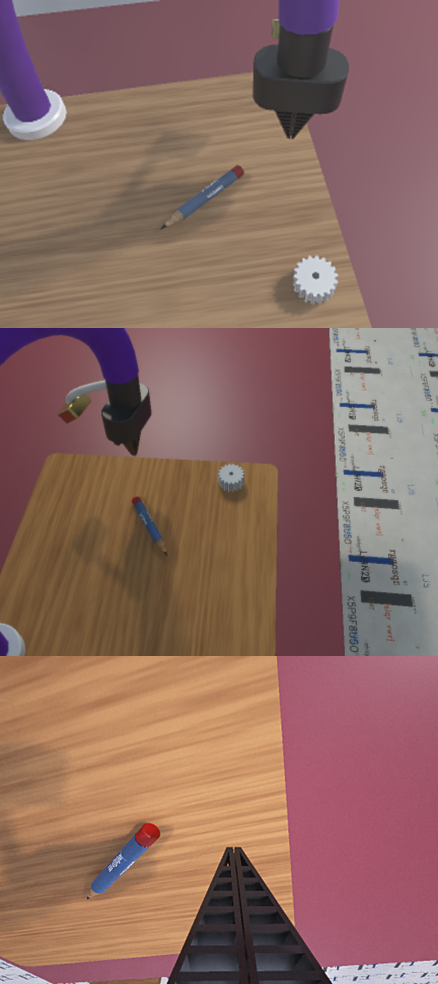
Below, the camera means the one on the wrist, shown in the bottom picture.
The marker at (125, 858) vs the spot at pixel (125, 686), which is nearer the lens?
the spot at pixel (125, 686)
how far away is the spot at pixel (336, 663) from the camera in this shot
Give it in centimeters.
10.9cm
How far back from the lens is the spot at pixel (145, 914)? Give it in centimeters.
26.3cm
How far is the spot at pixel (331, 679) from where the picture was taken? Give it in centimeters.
11.4cm
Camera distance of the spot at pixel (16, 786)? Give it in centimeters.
15.5cm
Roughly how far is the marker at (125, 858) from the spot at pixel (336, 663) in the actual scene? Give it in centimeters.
19.6cm
